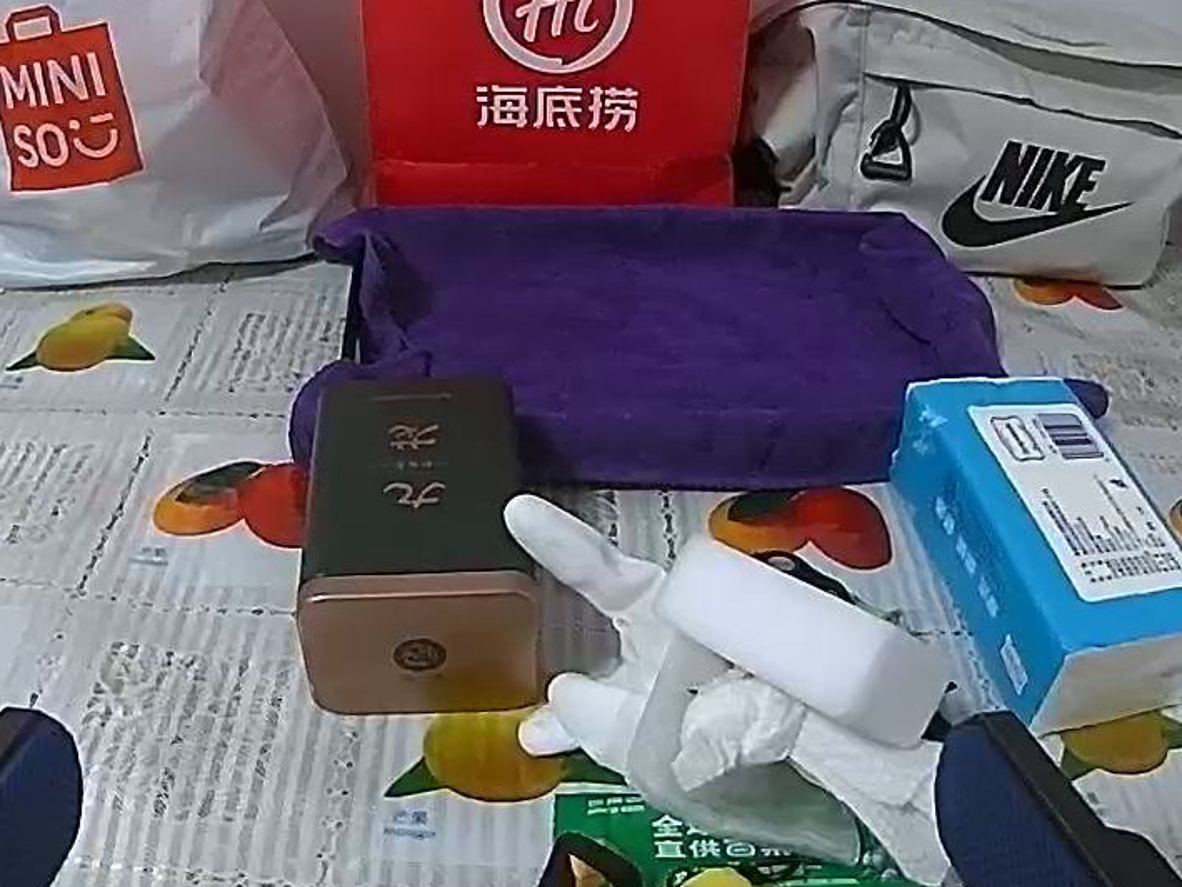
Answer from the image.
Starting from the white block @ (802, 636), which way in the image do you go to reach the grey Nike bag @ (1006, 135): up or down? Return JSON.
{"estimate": "up"}
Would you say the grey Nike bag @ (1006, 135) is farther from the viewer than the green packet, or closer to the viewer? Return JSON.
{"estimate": "farther"}
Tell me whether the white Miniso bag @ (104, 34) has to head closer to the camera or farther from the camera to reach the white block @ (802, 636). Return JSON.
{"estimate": "closer"}
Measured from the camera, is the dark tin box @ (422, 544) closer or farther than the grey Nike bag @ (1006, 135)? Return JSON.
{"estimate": "closer"}
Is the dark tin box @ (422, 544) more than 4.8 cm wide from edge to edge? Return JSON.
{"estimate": true}
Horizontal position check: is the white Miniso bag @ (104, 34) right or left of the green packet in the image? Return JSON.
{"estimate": "left"}
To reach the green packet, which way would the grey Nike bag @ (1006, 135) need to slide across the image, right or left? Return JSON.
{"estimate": "left"}
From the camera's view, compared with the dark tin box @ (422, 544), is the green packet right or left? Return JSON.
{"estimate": "right"}
